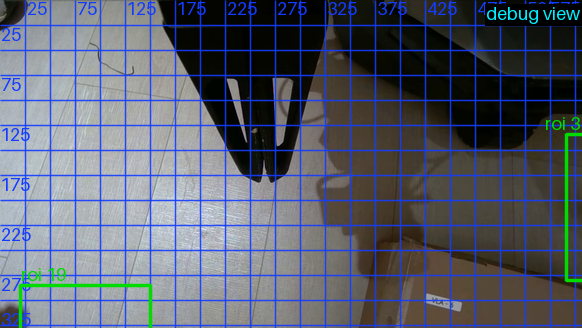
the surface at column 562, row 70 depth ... 29.1 centimeters
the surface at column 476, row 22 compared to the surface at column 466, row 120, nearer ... The surface at column 476, row 22
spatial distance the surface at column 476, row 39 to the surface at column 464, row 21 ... 2.5 centimeters
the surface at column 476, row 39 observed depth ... 30.4 centimeters
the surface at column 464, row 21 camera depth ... 31.1 centimeters
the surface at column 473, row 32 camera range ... 30.7 centimeters
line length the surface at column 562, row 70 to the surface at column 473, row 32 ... 8.9 centimeters
